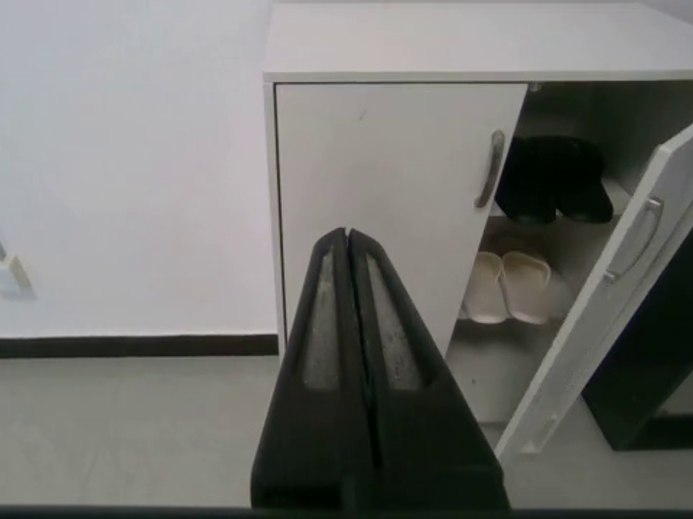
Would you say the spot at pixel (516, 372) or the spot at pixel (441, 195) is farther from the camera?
The spot at pixel (516, 372).
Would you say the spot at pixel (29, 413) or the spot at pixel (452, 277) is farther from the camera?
The spot at pixel (29, 413).
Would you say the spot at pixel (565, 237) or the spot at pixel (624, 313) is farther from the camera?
The spot at pixel (565, 237).
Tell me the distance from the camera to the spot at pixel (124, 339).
Around 42.4 inches.
